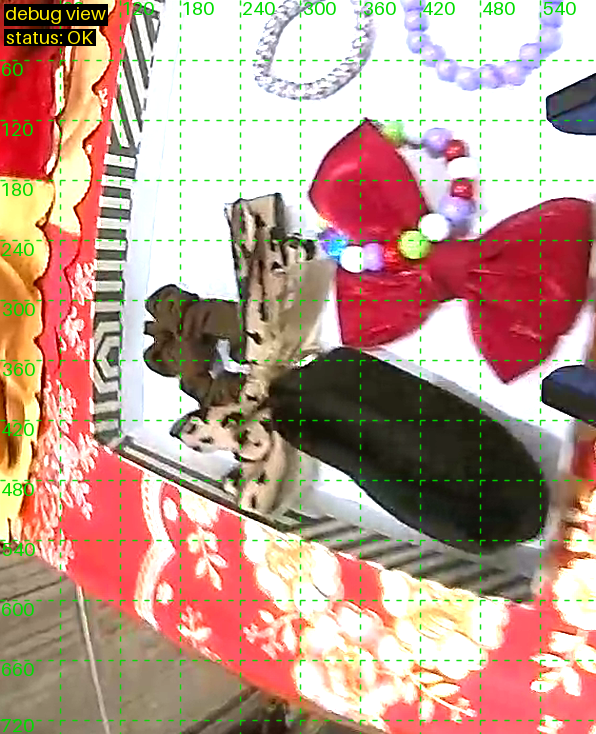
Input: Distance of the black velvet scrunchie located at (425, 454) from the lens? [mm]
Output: Approximately 207 millimetres
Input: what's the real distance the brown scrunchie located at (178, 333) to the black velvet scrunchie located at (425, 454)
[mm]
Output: Approximately 131 millimetres
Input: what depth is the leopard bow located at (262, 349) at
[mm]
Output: Approximately 271 millimetres
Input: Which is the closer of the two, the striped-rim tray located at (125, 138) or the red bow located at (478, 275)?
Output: The red bow
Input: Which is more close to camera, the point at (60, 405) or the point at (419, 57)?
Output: The point at (419, 57)
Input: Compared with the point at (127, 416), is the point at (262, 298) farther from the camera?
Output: No
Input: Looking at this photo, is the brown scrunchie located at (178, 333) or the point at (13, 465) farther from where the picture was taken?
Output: The point at (13, 465)
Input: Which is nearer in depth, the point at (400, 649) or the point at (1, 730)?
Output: The point at (400, 649)
